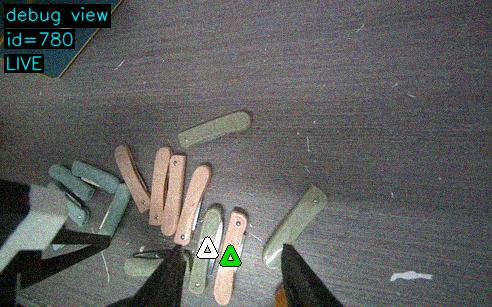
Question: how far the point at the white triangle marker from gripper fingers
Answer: Roughly 13.7 cm.

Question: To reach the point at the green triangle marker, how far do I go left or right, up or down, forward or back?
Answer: 1.0 cm left / 10.2 cm down / 6.9 cm forward.

